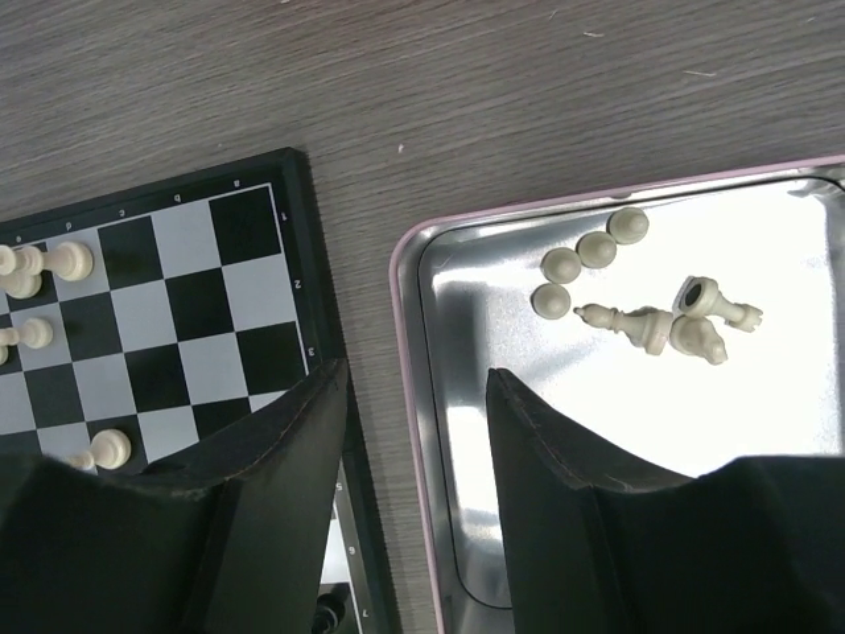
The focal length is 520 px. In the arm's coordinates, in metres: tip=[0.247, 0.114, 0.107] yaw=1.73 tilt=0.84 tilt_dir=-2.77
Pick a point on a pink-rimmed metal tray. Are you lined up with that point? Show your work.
Pink-rimmed metal tray: at (403, 345)
Going straight down, the gripper lands at: (462, 344)
Error right in the image ≈ -0.014 m
Error up in the image ≈ 0.005 m
Image right, in the arm's axes = (cos(yaw), sin(yaw)) = (cos(1.73), sin(1.73)) = (-0.159, 0.987)
Image up, in the arm's axes = (-sin(yaw), cos(yaw)) = (-0.987, -0.159)
Move = error right × image right + error up × image up = -0.014 × (-0.159, 0.987) + 0.005 × (-0.987, -0.159) = (-0.003, -0.015) m
Goal = tip + move = (0.247, 0.114) + (-0.003, -0.015) = (0.244, 0.099) m
Length of the move = √((-0.003)² + (-0.015)²) = 0.015 m
Lined up (within 0.02 m)? 0.015 < 0.02, so yes
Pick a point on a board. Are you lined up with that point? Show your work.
Board: at (197, 297)
Going straight down, the gripper lands at: (462, 344)
Error right in the image ≈ -0.126 m
Error up in the image ≈ 0.020 m
Image right, in the arm's axes = (cos(yaw), sin(yaw)) = (cos(1.73), sin(1.73)) = (-0.159, 0.987)
Image up, in the arm's axes = (-sin(yaw), cos(yaw)) = (-0.987, -0.159)
Move = error right × image right + error up × image up = -0.126 × (-0.159, 0.987) + 0.020 × (-0.987, -0.159) = (0.000, -0.128) m
Goal = tip + move = (0.247, 0.114) + (0.000, -0.128) = (0.247, -0.014) m
Length of the move = √(0.000² + (-0.128)²) = 0.128 m
Lined up (within 0.02 m)? 0.128 ≥ 0.02, so no
